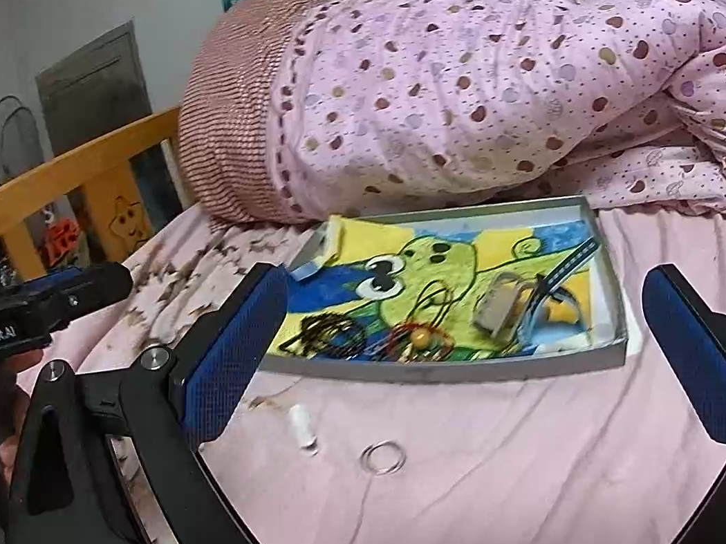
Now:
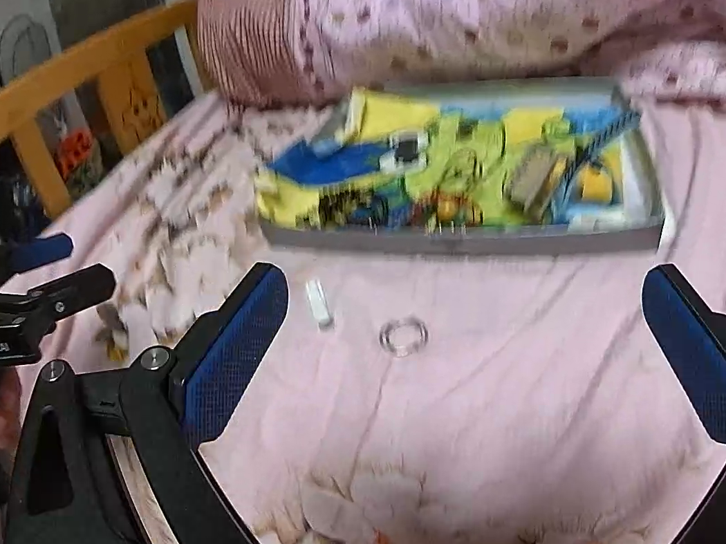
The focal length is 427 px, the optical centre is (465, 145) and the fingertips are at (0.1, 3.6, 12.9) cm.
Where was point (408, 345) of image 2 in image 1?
[386, 466]
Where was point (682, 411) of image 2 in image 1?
[643, 519]
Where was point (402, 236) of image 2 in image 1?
[379, 364]
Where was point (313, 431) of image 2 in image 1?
out of view
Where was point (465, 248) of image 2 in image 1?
[438, 375]
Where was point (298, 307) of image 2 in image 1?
[284, 428]
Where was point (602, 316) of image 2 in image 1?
[569, 434]
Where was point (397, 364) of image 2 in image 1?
[377, 484]
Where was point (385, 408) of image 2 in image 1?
[367, 523]
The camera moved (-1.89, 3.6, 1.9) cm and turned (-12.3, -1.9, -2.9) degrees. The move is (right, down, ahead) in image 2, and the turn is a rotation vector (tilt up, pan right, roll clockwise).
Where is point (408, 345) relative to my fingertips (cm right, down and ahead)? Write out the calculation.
In image 1: (386, 466)
Lens distortion: too large to triangulate
Depth by eye ≈ 25.9 cm
Right of the camera ≈ -3.8 cm
Down from the camera ≈ 13.3 cm
Offset = (right, down, depth) − fingertips = (-3.8, 13.3, 25.9) − (0.1, 3.6, 12.9) = (-3.9, 9.7, 13.0) cm
If I closed now, would that point be between the fingertips? no
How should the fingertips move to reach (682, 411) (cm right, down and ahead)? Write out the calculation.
In image 1: (643, 519)
Lens distortion: noticeable, but triangulation still works here
With the camera's turn undone = (643, 519) rotated by (12.3, 1.9, 2.9) degrees = (618, 391)
Disparity in x = 618 − 682 = -64 px
Pixels from centre = 618 − 465 = 153 px
Depth = (focal length × move right − pixels from centre × move ahead) ÷ disparity = (427 × (-1.89) − 153 × 1.9) ÷ (-64) = (-807.03 − 290.7) ÷ (-64) = -1097.73 ÷ (-64) = 17.2 cm
Right of the camera ≈ 11.5 cm
Down from the camera ≈ 14.2 cm
Offset = (right, down, depth) − fingertips = (11.5, 14.2, 17.2) − (0.1, 3.6, 12.9) = (11.4, 10.6, 4.3) cm
If I closed now, would that point be between the fingertips? no
